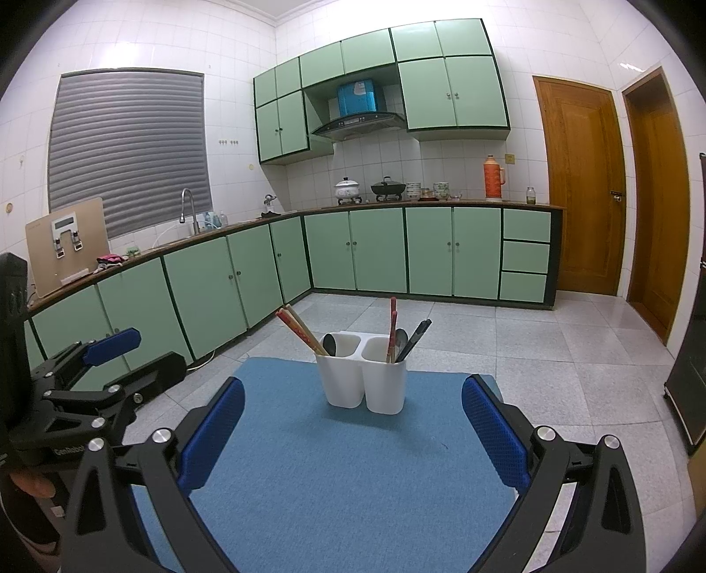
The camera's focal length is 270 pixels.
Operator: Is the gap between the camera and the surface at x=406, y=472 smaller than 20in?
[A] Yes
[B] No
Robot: [A] Yes
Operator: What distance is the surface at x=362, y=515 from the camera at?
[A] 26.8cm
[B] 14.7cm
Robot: [A] 26.8cm
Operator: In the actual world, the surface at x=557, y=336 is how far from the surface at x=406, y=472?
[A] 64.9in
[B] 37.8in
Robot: [A] 64.9in
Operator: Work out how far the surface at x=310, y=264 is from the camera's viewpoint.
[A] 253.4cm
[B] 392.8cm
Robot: [A] 253.4cm
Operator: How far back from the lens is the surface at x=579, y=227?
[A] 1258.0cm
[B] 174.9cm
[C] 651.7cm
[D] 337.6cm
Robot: [B] 174.9cm
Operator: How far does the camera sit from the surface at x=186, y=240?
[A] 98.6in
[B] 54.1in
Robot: [B] 54.1in
